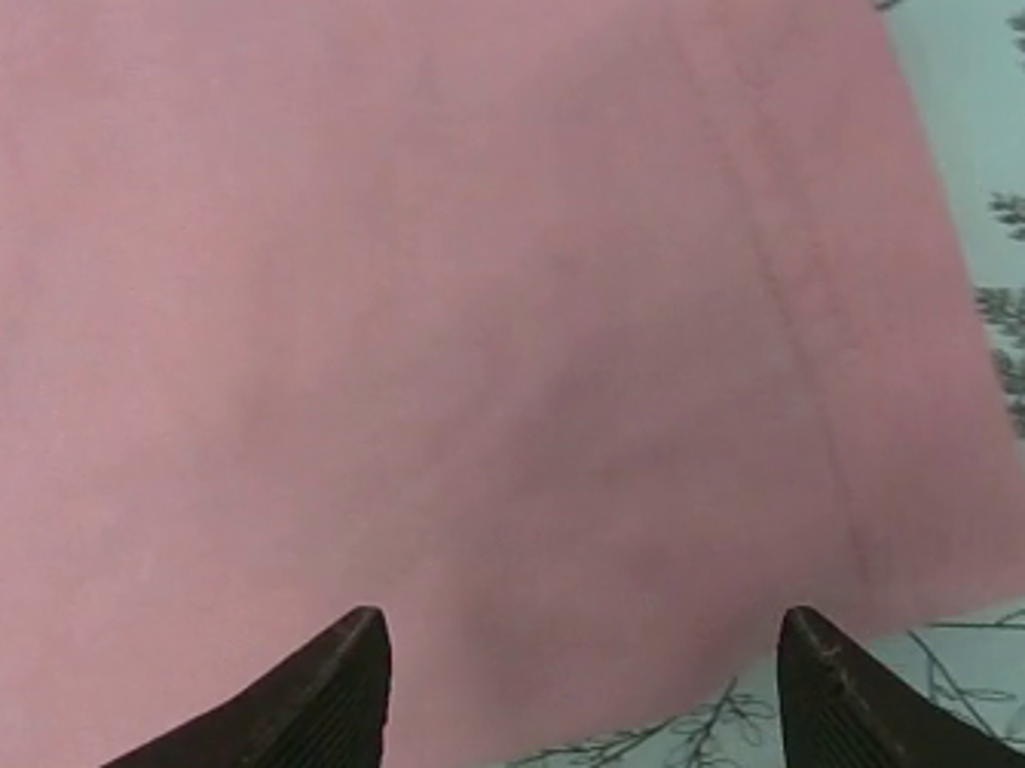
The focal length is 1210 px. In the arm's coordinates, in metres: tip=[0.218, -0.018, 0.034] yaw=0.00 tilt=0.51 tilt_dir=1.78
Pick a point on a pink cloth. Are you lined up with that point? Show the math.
Pink cloth: pixel (218, 191)
Where the gripper would land: (602, 552)
Gap right in the picture ≈ -0.051 m
Gap up in the picture ≈ 0.050 m
Picture right, in the arm's axes = (cos(yaw), sin(yaw)) = (cos(0.00), sin(0.00)) = (1.000, 0.000)
Picture up, in the arm's axes = (-sin(yaw), cos(yaw)) = (0.000, 1.000)
Move = gap right * picture right + gap up * picture up = -0.051 * (1.000, 0.000) + 0.050 * (0.000, 1.000) = (-0.051, 0.050) m
New position = tip + move = (0.218, -0.018) + (-0.051, 0.050) = (0.167, 0.032) m
Length of the move = sqrt((-0.051)^2 + 0.050^2) = 0.071 m
Lined up (within 0.02 m)? 0.071 >= 0.02, so no
